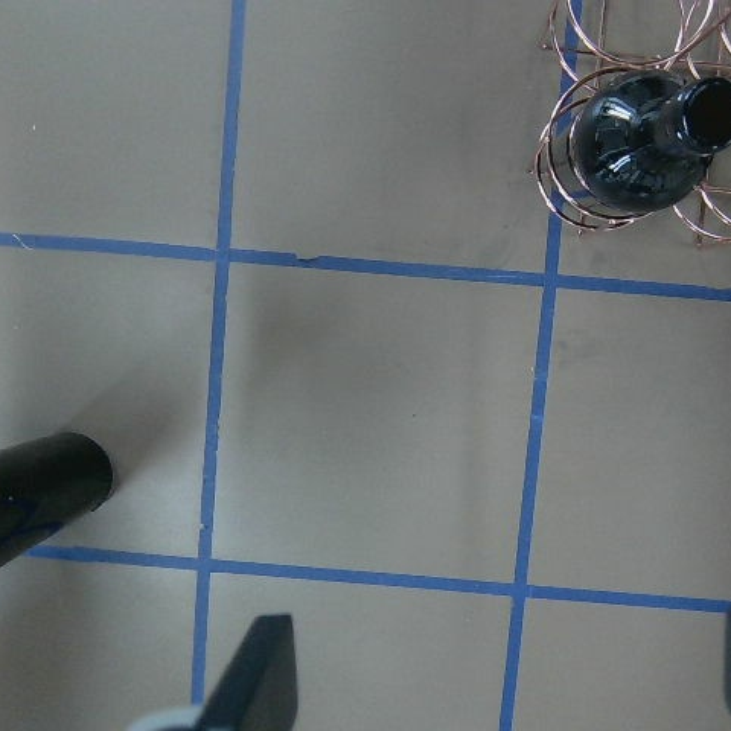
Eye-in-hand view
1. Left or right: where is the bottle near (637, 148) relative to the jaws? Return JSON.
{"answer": "right"}
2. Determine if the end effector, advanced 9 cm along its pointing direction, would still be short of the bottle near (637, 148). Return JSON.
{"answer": true}
